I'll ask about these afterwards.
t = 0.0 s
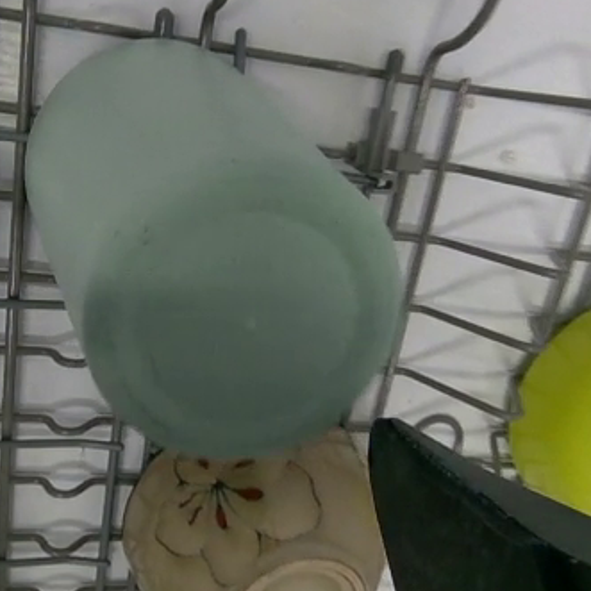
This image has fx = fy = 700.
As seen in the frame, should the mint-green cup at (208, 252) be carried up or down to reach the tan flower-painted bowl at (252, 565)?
Down.
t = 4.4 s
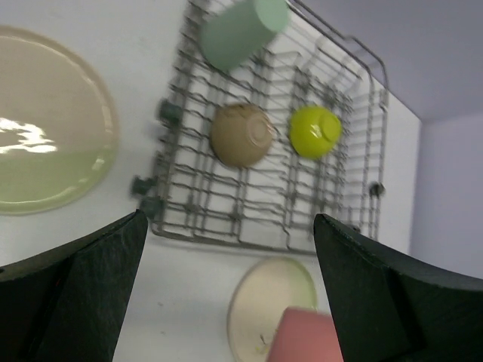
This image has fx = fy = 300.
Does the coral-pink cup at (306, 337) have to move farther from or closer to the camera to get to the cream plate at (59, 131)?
Farther.
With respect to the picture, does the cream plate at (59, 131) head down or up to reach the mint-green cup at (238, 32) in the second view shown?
Up.
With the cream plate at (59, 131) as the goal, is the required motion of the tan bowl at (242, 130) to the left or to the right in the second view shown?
Left.
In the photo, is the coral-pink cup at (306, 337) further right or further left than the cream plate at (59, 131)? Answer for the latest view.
Right.
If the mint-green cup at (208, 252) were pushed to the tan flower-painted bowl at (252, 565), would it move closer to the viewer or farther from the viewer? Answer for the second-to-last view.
Farther.
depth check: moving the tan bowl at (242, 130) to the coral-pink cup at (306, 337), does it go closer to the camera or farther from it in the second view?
Closer.
